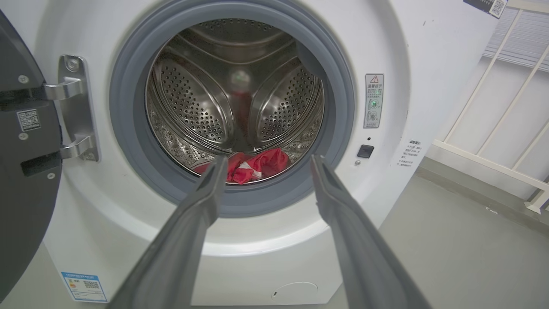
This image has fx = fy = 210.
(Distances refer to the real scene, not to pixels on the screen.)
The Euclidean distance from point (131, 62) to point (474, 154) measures 97.1 inches.
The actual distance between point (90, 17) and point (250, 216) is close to 13.9 inches.
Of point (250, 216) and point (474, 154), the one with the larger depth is point (474, 154).
